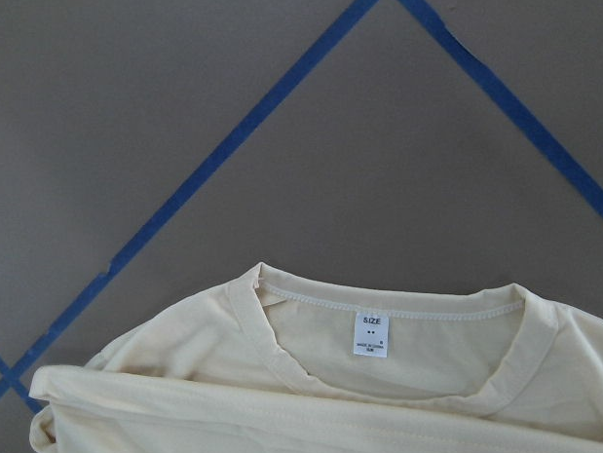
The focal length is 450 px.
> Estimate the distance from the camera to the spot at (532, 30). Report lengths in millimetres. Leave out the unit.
238
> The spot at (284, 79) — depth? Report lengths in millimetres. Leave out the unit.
272
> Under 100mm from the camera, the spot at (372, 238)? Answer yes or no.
no
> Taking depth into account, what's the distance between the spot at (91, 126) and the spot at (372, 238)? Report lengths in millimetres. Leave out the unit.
203
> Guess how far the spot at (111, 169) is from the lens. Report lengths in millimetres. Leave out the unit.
305
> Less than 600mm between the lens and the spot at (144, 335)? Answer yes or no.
yes
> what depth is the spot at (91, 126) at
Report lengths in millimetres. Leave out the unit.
305
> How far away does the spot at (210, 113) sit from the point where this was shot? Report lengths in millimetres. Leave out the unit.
285
